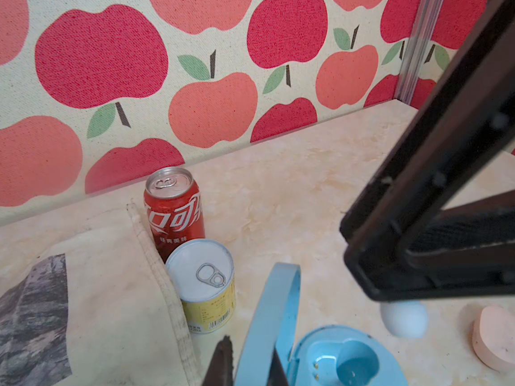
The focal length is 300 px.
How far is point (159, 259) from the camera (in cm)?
31.6
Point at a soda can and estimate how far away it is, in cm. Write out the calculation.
Pixel: (171, 196)
Opposite edges: (148, 218), (200, 206)
Size in the image = sqrt((200 - 148)**2 + (218 - 206)**2) = 53 px
Physical size ~ 5.9 cm
Distance from the camera = focal length * physical size / size in the image = 300 * 5.9 / 53 = 33.4 cm
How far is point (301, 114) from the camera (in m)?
0.70
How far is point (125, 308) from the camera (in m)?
0.27
